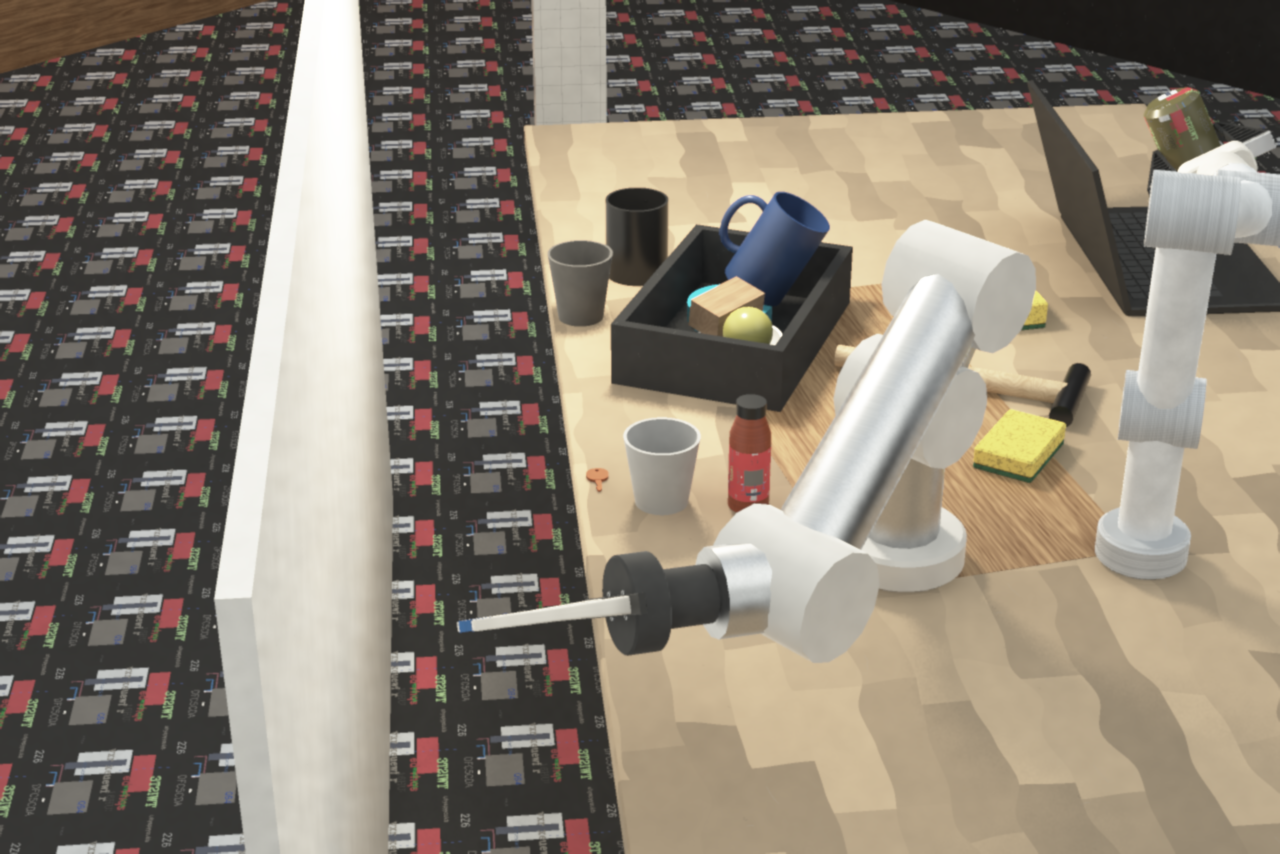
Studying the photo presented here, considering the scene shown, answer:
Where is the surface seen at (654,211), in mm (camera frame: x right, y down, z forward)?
(18, -264, 2456)

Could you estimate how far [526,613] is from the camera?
4.959ft

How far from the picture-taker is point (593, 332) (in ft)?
7.823

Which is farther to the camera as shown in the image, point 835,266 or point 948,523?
point 835,266

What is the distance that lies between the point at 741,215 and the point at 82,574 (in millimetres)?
1196

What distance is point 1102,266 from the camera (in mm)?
2475

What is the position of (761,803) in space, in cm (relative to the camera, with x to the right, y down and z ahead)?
(9.9, 30.6, 162.7)

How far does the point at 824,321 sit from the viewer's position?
7.678ft

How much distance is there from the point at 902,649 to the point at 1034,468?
345mm

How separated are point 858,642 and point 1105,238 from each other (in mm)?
784

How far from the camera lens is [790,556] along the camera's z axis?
1.579m

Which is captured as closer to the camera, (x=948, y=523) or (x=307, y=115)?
(x=307, y=115)

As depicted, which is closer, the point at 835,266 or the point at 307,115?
the point at 307,115

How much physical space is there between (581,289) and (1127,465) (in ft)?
2.415

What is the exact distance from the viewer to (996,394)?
2.246 metres

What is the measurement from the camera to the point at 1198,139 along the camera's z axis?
6.886ft

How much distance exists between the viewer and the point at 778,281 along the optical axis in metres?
2.358
